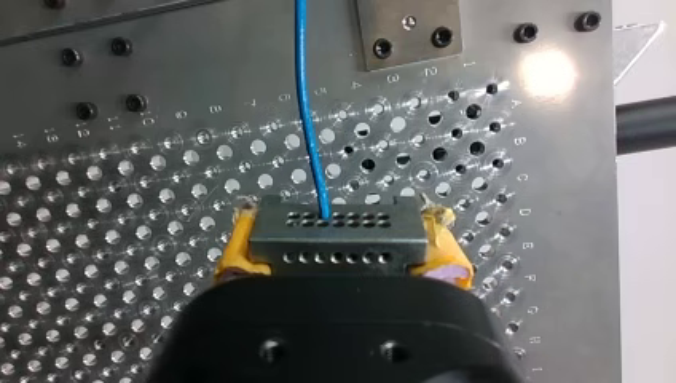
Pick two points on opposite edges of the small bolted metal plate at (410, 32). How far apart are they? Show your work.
True size: about 5.2 cm
Edge pixels: (360, 36), (460, 27)
Apparent size = sqrt((460 - 360)^2 + (36 - 27)^2) = 100 px
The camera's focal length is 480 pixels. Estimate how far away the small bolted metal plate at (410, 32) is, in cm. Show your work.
Distance from the camera = focal length * true size / apparent size = 480 * 5.2 / 100 = 25.0 cm
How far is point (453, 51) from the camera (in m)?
0.255
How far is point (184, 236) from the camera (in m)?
0.291
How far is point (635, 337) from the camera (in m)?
0.338
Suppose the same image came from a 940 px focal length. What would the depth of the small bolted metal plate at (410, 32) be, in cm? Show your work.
Distance from the camera = focal length * true size / apparent size = 940 * 5.2 / 100 = 48.9 cm
